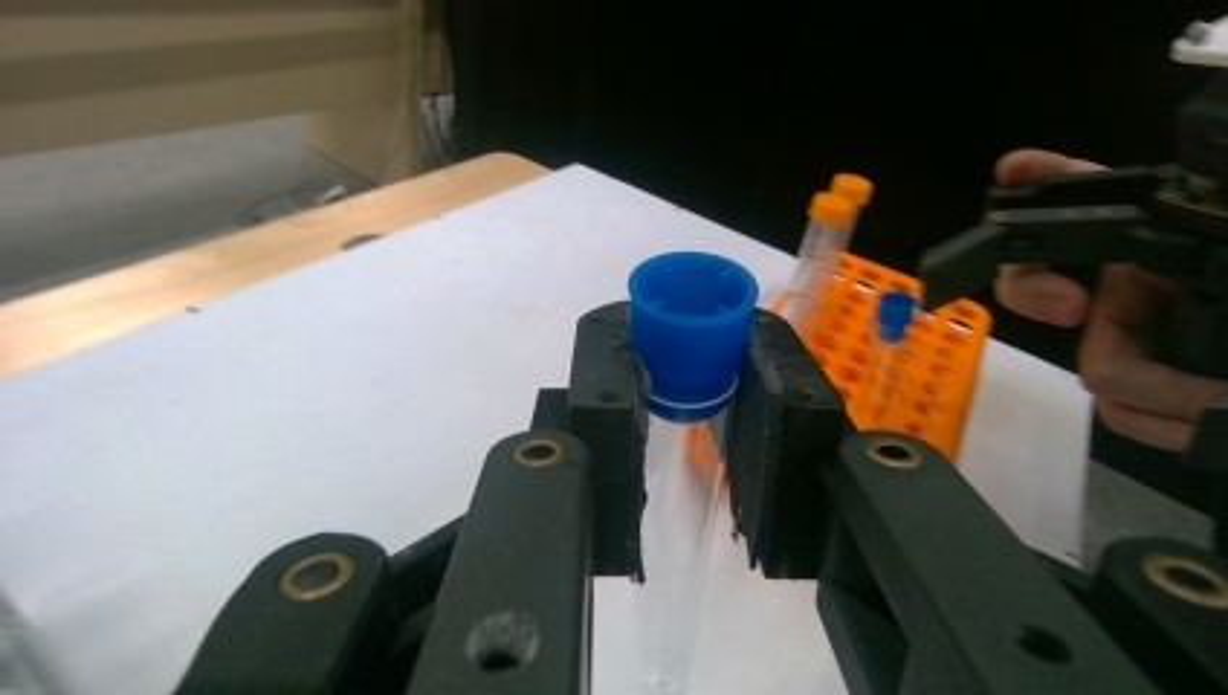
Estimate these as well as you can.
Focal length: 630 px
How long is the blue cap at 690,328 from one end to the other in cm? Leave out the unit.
2.6
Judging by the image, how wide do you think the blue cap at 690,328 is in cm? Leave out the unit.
1.7
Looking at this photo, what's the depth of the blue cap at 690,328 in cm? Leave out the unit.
8.9
